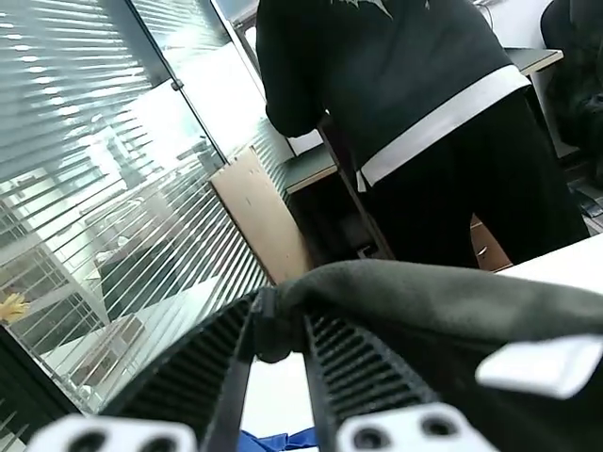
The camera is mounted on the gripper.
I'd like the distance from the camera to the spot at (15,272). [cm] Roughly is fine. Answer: That's 63 cm.
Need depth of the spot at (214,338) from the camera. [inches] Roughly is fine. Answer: It's about 4 in away.
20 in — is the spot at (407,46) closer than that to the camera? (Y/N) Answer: N
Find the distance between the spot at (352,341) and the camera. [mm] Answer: The depth is 101 mm.
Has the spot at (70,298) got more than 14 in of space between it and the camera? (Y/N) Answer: Y
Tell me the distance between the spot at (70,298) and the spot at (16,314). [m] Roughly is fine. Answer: About 0.10 m.
